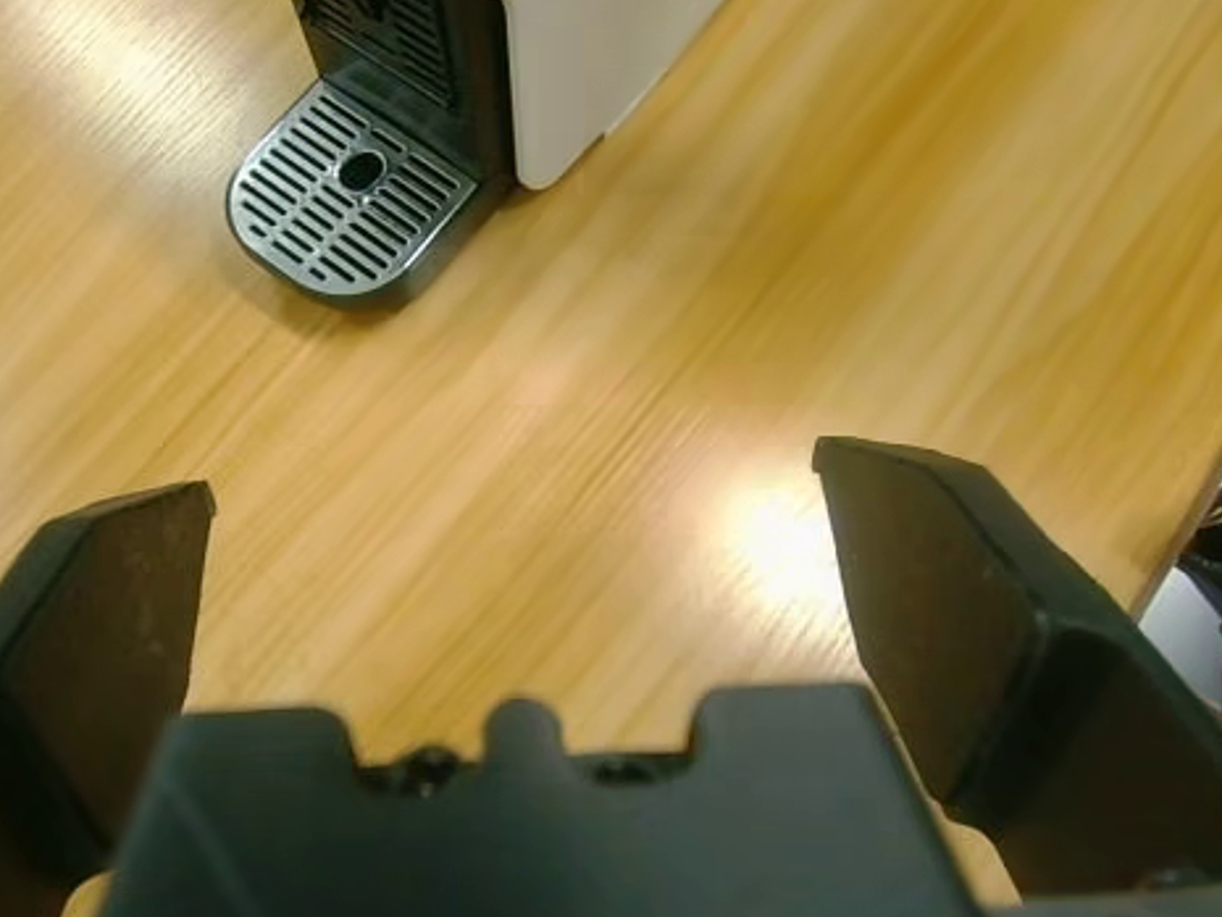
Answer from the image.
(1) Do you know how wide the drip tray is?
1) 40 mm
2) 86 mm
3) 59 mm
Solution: 2
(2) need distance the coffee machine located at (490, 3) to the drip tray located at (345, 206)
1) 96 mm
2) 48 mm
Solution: 1
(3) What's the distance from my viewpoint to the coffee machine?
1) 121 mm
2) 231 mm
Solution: 2
